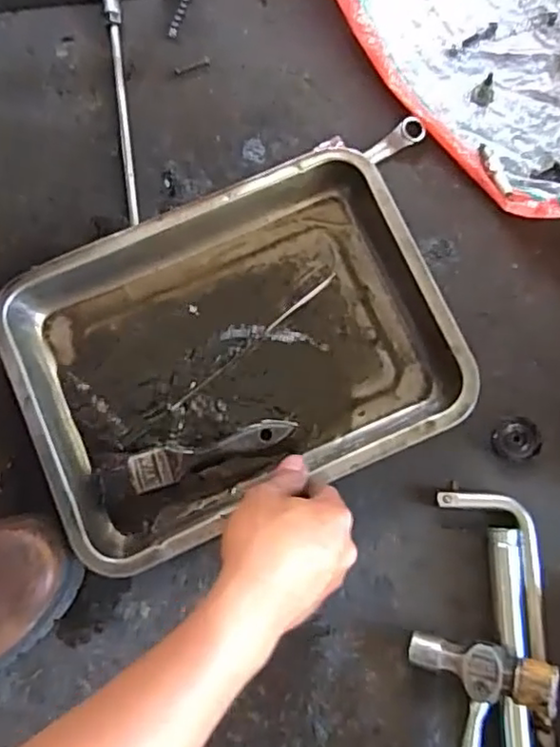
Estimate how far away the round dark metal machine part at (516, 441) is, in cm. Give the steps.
Edges: (490, 441), (542, 441)
Actual span ≈ 4.5 cm
Apparent span = 542 - 490 = 52 px
Focal length ≈ 640 px
Depth = focal length × actual span / apparent span = 640 × 4.5 / 52 = 55.4 cm
